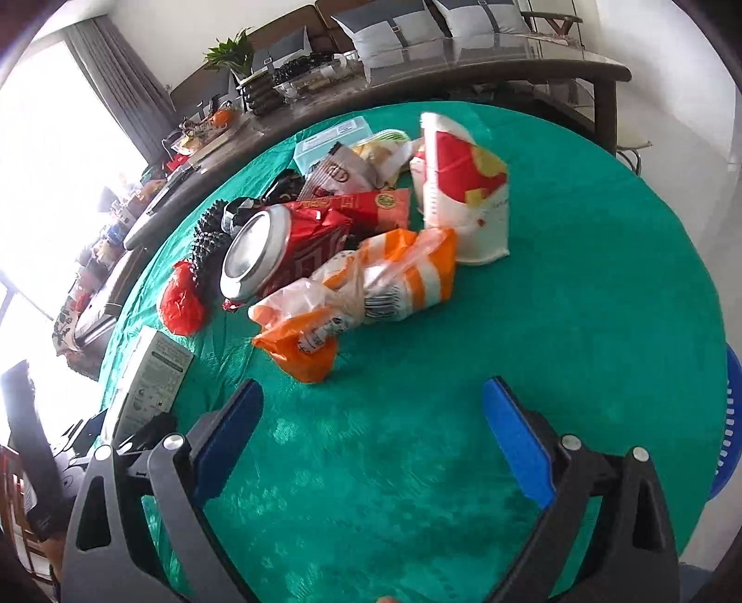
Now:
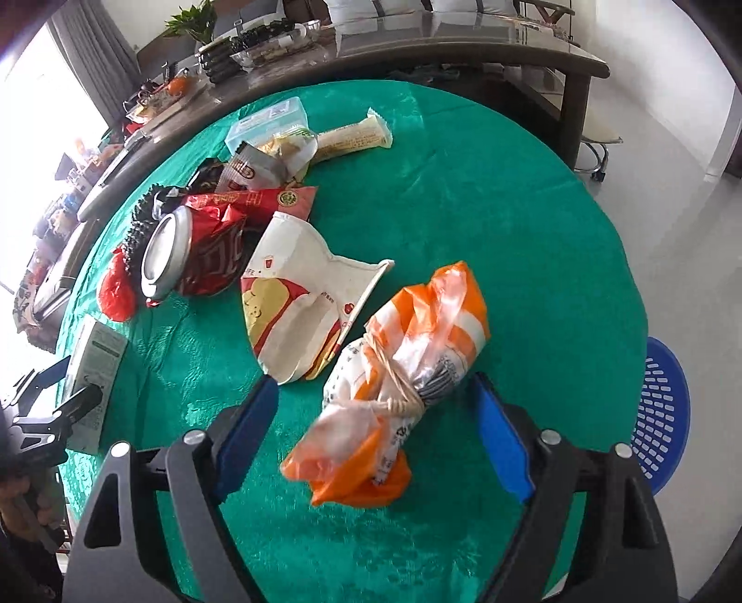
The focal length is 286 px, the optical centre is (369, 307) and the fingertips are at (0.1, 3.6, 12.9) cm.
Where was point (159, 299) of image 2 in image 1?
[242, 301]
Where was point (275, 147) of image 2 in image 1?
[366, 151]
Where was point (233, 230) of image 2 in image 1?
[335, 235]
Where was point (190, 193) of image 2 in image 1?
[267, 204]
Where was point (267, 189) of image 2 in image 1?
[362, 193]
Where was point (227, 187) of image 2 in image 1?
[312, 194]
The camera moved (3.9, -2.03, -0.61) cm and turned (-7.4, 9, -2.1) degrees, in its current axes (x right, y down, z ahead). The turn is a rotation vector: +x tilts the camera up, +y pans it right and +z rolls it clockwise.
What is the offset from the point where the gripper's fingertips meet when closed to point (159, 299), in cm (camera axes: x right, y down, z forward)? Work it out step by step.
In image 1: (242, 301)
Lens distortion: large, but it mostly cancels out here
Corrected for the turn = (242, 301) rotated by (7.4, -9, 2.1) degrees = (183, 255)
Shift in y = 255 − 299 = -44 px
Pixels from centre = 255 − 307 = -52 px
Depth = (focal length × move down − pixels from centre × move ahead) / shift = (286 × (-2.03) − (-52) × (-0.61)) / (-44) = (-580.58 − 31.72) / (-44) = -612.3 / (-44) = 13.9 cm
Right of the camera ≈ -12.7 cm
Down from the camera ≈ -0.5 cm
Offset = (right, down, depth) − fingertips = (-12.7, -0.5, 13.9) − (0.1, 3.6, 12.9) = (-12.8, -4.1, 1.0) cm
Between the fingers? no
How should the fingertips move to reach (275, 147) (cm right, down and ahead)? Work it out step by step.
In image 1: (366, 151)
Lens distortion: too large to triangulate
Depth by eye ≈ 16.3 cm
Right of the camera ≈ -6.3 cm
Down from the camera ≈ -10.7 cm
Offset = (right, down, depth) − fingertips = (-6.3, -10.7, 16.3) − (0.1, 3.6, 12.9) = (-6.4, -14.3, 3.4) cm
Between the fingers? no
